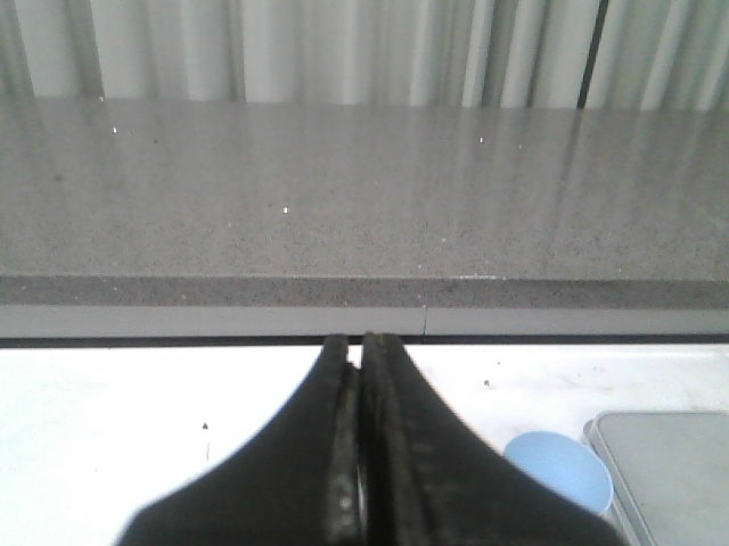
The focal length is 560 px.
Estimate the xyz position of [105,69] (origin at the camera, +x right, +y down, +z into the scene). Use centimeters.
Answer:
(-48.7, -33.3, 105.5)

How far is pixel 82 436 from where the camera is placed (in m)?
0.512

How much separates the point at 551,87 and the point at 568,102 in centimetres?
4.8

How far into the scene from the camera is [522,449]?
0.420 meters

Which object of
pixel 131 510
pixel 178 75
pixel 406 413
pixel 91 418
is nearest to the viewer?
pixel 406 413

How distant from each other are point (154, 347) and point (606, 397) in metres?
0.480

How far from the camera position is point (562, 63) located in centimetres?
111.4

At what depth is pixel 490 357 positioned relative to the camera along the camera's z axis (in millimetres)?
615

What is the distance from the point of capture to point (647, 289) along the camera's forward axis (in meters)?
0.594

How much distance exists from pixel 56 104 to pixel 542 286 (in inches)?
37.36

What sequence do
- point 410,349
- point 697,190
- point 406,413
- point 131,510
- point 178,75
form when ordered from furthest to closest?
point 178,75
point 697,190
point 410,349
point 131,510
point 406,413

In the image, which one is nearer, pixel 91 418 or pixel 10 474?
pixel 10 474

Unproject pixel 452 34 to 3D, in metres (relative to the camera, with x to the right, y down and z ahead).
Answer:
(0.170, -0.416, 1.094)

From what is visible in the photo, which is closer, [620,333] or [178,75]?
[620,333]

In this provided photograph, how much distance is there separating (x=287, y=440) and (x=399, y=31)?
3.625 feet

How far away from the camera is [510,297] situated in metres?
0.595

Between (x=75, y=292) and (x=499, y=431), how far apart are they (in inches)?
17.47

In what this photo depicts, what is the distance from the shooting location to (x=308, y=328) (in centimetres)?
62.2

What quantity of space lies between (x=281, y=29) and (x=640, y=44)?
701 mm

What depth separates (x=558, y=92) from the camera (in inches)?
45.01

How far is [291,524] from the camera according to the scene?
0.054 m

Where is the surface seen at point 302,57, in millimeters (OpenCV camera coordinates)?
(-123, -373, 1098)

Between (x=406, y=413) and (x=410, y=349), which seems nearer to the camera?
(x=406, y=413)
